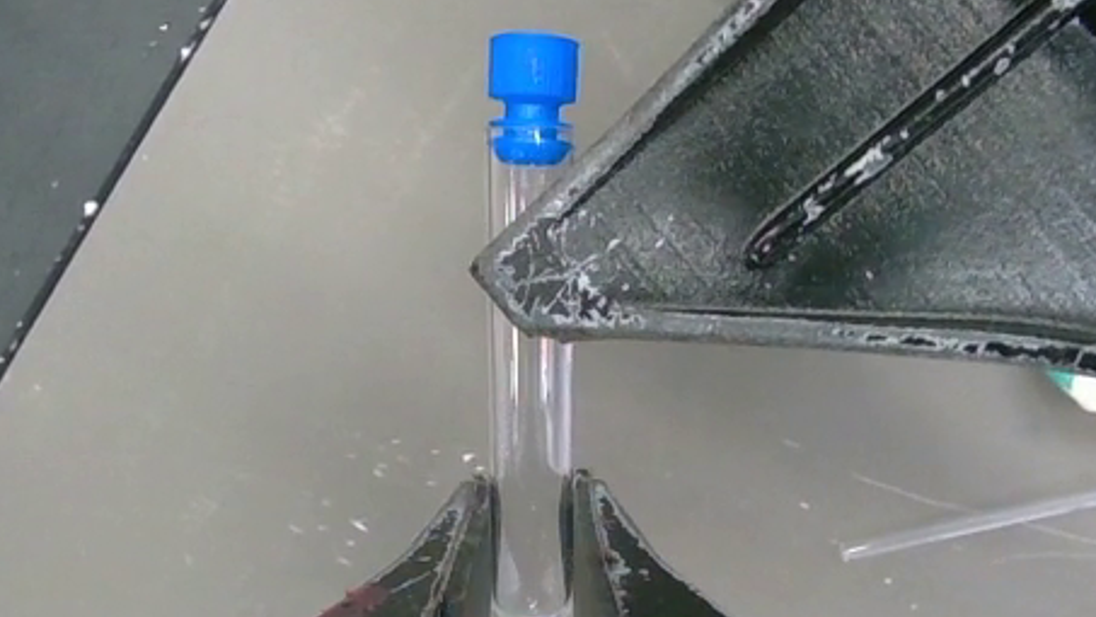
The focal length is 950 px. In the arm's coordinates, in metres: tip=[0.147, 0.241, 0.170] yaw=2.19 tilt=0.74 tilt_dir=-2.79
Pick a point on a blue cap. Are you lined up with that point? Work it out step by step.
Blue cap: pixel (533, 66)
Going straight down, the gripper lands at: (532, 504)
Offset right in the picture ≈ -0.004 m
Offset up in the picture ≈ 0.064 m
Picture right, in the arm's axes = (cos(yaw), sin(yaw)) = (cos(2.19), sin(2.19)) = (-0.580, 0.814)
Picture up, in the arm's axes = (-sin(yaw), cos(yaw)) = (-0.814, -0.580)
Move = offset right · picture right + offset up · picture up = -0.004 · (-0.580, 0.814) + 0.064 · (-0.814, -0.580) = (-0.050, -0.040) m
Target = tip + move = (0.147, 0.241) + (-0.050, -0.040) = (0.097, 0.201) m
Distance to move = √((-0.050)² + (-0.040)²) = 0.064 m
Lined up (within 0.02 m)? 0.064 ≥ 0.02, so no
